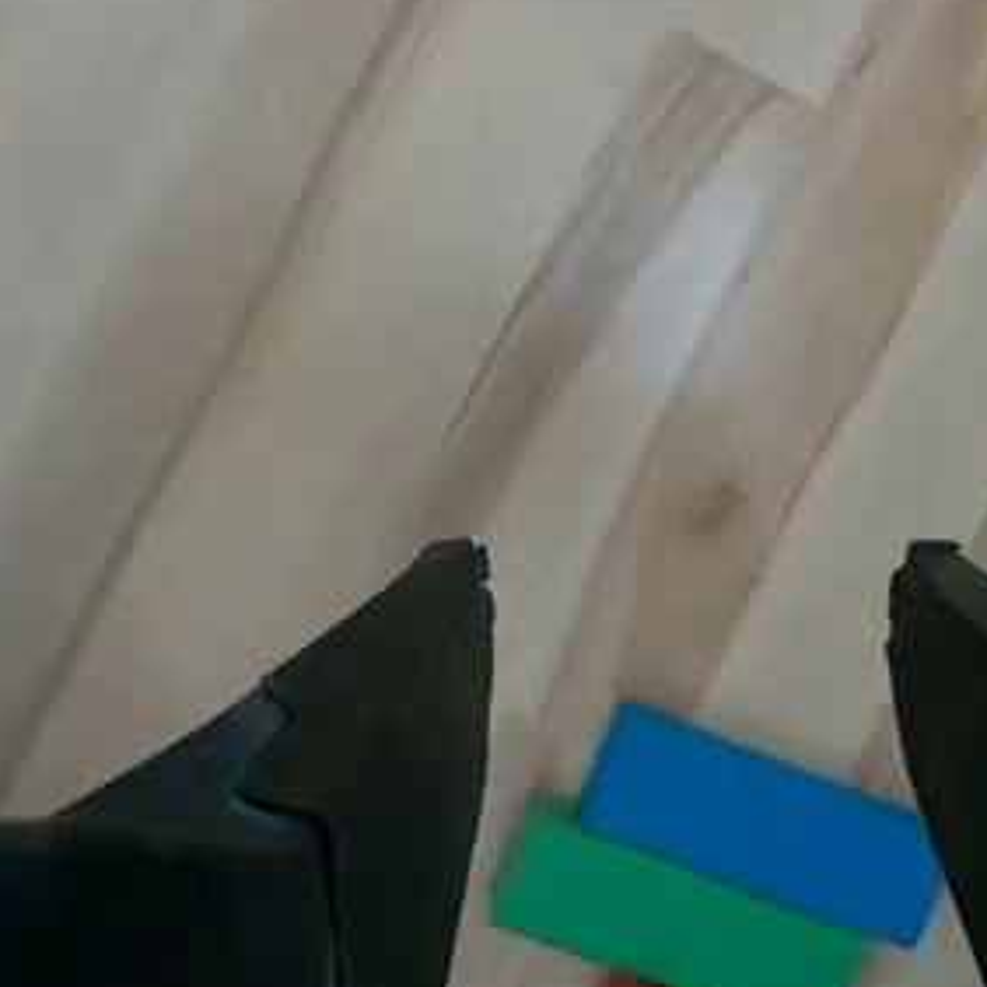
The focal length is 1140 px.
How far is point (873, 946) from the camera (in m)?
0.292
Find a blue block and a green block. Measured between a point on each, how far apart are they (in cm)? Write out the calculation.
Blue block: pixel (771, 831), depth ≈ 27.2 cm
Green block: pixel (600, 901), depth ≈ 27.0 cm
Offset across the image ≈ 4.4 cm
Depth offset = 27.2 − 27.0 = 0.2 cm
Distance = √(offset across the image² + depth offset²) = √(4.4² + 0.2²) = 4.4 cm
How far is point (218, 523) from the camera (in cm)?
27.0
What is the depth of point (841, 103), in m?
0.278
